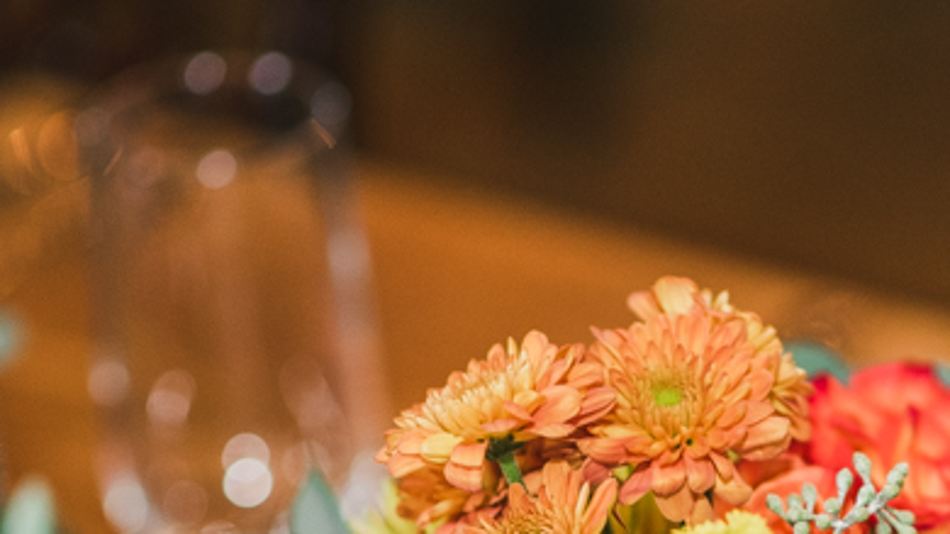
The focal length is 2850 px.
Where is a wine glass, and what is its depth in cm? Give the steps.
Position in the image: (227, 296)
Edges: (213, 52), (237, 530)
Apparent size = sqrt((237 - 213)^2 + (530 - 52)^2) = 479 px
Real size ≈ 15.5 cm
Depth = focal length * real size / apparent size = 2850 * 15.5 / 479 = 92.2 cm
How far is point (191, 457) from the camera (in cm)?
94.4
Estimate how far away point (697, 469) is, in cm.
53.4
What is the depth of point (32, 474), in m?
1.01
